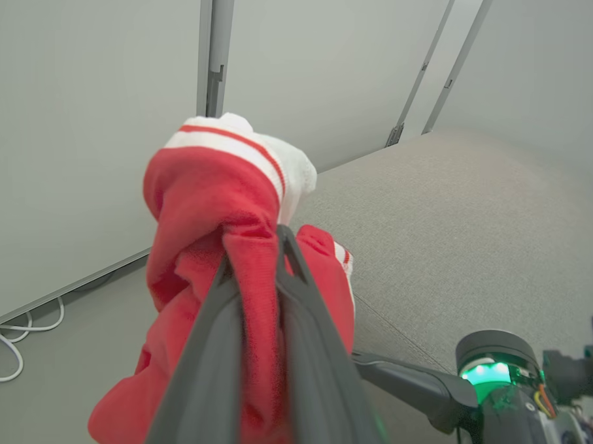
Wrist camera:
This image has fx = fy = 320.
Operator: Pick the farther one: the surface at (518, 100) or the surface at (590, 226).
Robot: the surface at (518, 100)
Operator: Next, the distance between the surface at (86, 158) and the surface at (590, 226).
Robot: 105.5 centimeters
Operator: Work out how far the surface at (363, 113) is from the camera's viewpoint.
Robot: 119.8 centimeters
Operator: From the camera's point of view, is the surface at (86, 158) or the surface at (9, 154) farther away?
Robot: the surface at (86, 158)
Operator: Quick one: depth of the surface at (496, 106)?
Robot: 122.4 centimeters
